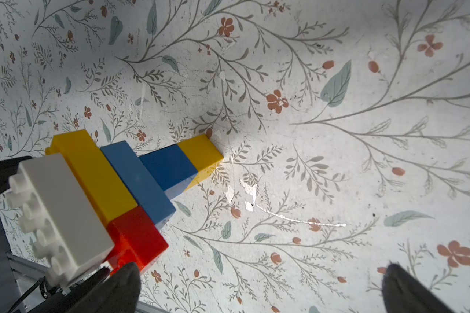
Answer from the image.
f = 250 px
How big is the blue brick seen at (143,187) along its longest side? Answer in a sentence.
Along its longest axis, the blue brick seen at (143,187) measures 2.4 inches.
